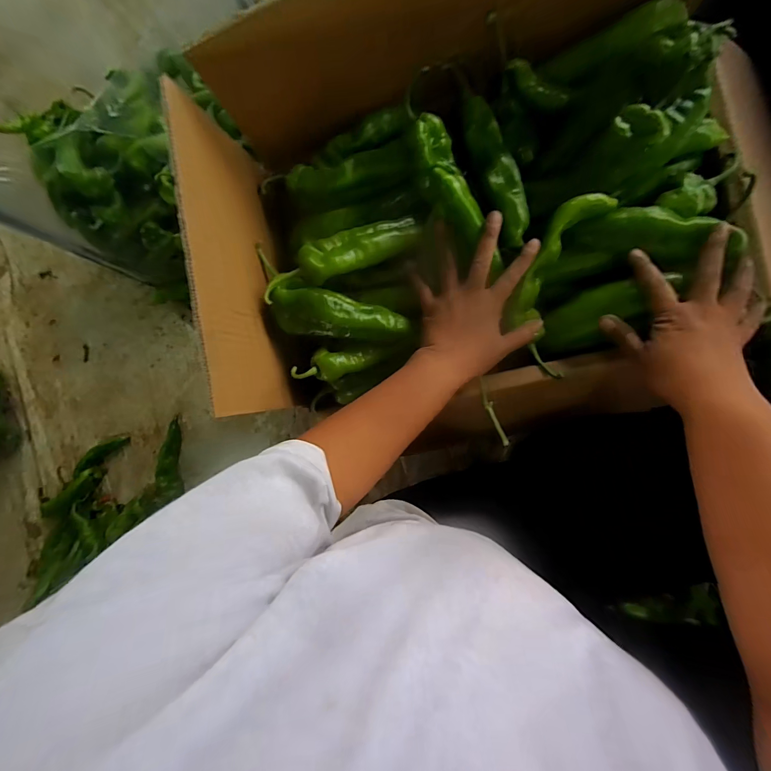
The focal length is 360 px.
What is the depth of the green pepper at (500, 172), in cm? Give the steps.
Edges: (465, 94), (523, 244)
Physical size: about 17.3 cm
Size in pixels = sqrt((523 - 465)^2 + (244 - 94)^2) = 161 px
Distance from the camera = focal length * physical size / size in pixels = 360 * 17.3 / 161 = 38.7 cm
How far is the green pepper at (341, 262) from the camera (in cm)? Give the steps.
Edges: (269, 283), (421, 231)
Physical size: about 17.5 cm
Size in pixels = sqrt((421 - 269)^2 + (283 - 231)^2) = 161 px
Distance from the camera = focal length * physical size / size in pixels = 360 * 17.5 / 161 = 39.1 cm
